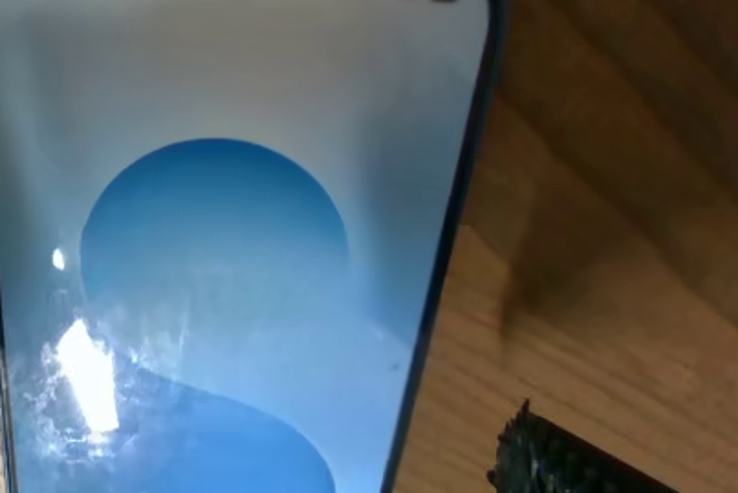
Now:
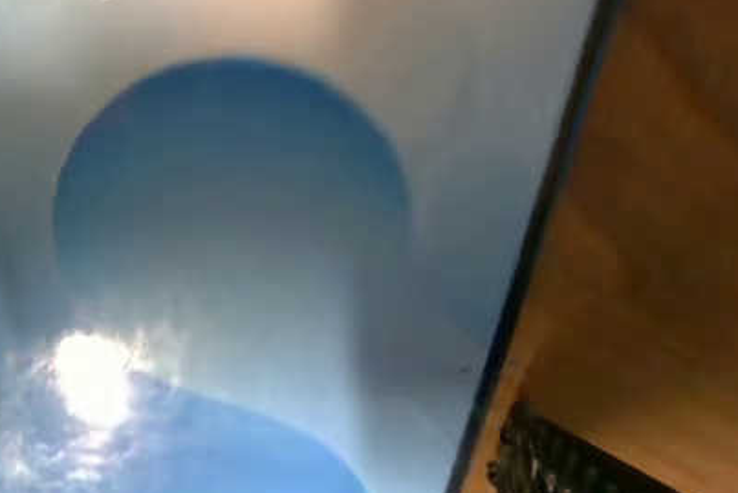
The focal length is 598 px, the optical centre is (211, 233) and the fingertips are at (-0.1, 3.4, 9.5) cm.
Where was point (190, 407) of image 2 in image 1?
[186, 396]
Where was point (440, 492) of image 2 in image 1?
[383, 463]
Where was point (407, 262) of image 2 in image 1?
[348, 287]
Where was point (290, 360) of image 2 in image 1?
[259, 358]
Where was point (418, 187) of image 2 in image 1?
[353, 228]
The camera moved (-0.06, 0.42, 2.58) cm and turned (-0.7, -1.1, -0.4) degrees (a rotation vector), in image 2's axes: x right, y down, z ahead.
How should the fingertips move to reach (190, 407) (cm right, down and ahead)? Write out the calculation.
In image 1: (186, 396)
Lens distortion: small
With the camera's turn undone = (186, 396) rotated by (0.7, 1.1, 0.4) degrees = (196, 388)
Disparity in y = 388 − 407 = -19 px
Pixels from centre = 388 − 233 = 155 px
Depth = (focal length × move down − pixels from centre × move ahead) / disparity = (598 × 0.42 − 155 × 2.58) / (-19) = (251.16 − 399.9) / (-19) = -148.74 / (-19) = 7.8 cm
Right of the camera = (x − centre x) × depth / focal length = (190 − 211) × 7.8 / 598 = -0.3 cm
Down from the camera = (y − centre y) × depth / focal length = (407 − 233) × 7.8 / 598 = 2.3 cm
From the fingertips = (right, down, depth) − fingertips = (-0.3, 2.3, 7.8) − (-0.1, 3.4, 9.5) = (-0.2, -1.1, -1.7) cm
Is that point where the fingertips would close? maybe
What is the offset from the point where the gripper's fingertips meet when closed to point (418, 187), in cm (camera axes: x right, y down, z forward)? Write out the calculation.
In image 1: (353, 228)
Lens distortion: small
With the camera's turn undone = (353, 228) rotated by (0.7, 1.1, 0.4) degrees = (365, 222)
Disparity in x = 365 − 418 = -53 px
Pixels from centre = 365 − 211 = 154 px
Depth = (focal length × move right − pixels from centre × move ahead) / disparity = (598 × (-0.06) − 154 × 2.58) / (-53) = (-35.88 − 397.32) / (-53) = -433.2 / (-53) = 8.2 cm
Right of the camera = (x − centre x) × depth / focal length = (418 − 211) × 8.2 / 598 = 2.8 cm
Down from the camera = (y − centre y) × depth / focal length = (187 − 233) × 8.2 / 598 = -0.6 cm
From the fingertips = (right, down, depth) − fingertips = (2.8, -0.6, 8.2) − (-0.1, 3.4, 9.5) = (2.9, -4.0, -1.3) cm
Is that point where the fingertips would close? no
